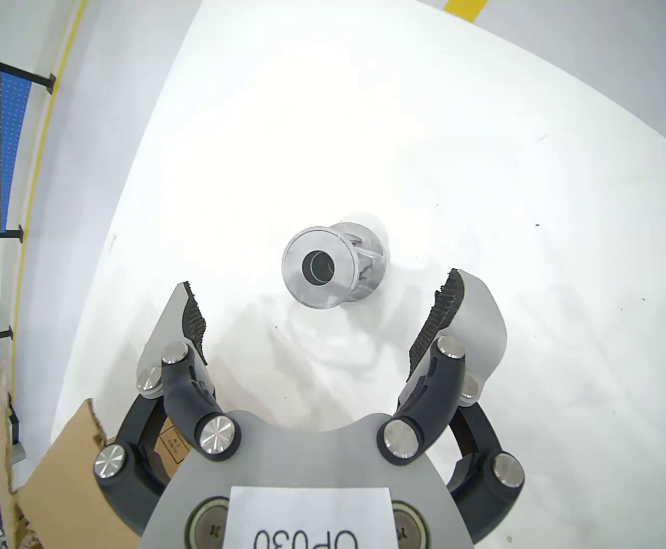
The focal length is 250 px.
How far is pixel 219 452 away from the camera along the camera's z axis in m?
0.052

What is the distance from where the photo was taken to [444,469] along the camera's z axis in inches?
5.95

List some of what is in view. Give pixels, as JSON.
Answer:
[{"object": "small metal spool", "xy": [333, 269]}]

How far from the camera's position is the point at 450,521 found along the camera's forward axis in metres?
0.048
